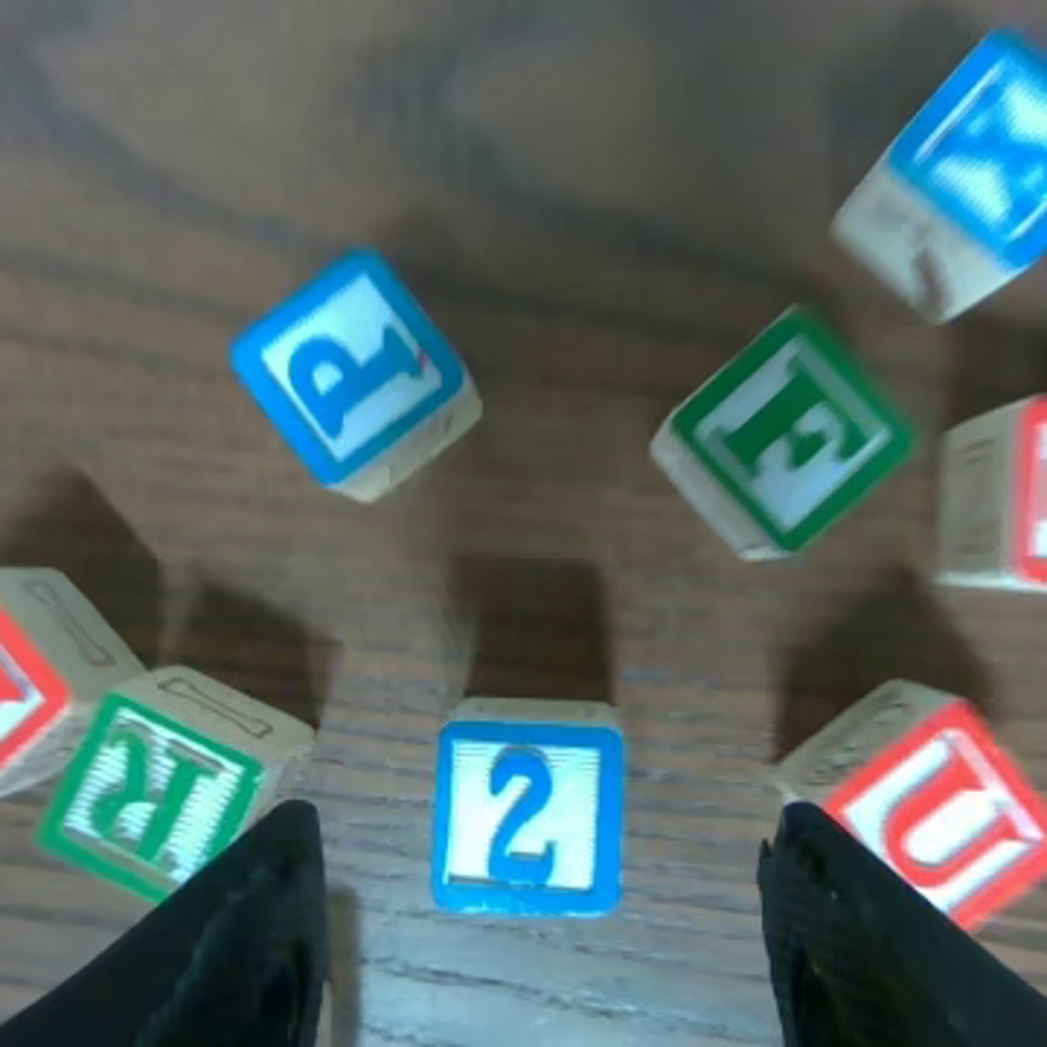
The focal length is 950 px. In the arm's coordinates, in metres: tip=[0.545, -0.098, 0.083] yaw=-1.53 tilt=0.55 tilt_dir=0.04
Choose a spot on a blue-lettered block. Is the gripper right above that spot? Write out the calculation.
Blue-lettered block: at (533, 754)
Spot straight below the gripper: (528, 770)
Offset right in the picture: about 0.000 m
Offset up in the picture: about 0.003 m
Picture right, in the arm's axes = (cos(yaw), sin(yaw)) = (cos(-1.53), sin(-1.53)) = (0.041, -0.999)
Picture up, in the arm's axes = (-sin(yaw), cos(yaw)) = (0.999, 0.041)
Move = offset right * picture right + offset up * picture up = 0.000 * (0.041, -0.999) + 0.003 * (0.999, 0.041) = (0.003, 0.000) m
Goal = tip + move = (0.545, -0.098) + (0.003, 0.000) = (0.548, -0.098) m
Distance to move = sqrt(0.003^2 + 0.000^2) = 0.003 m
Lined up (within 0.02 m)? 0.003 < 0.02, so yes
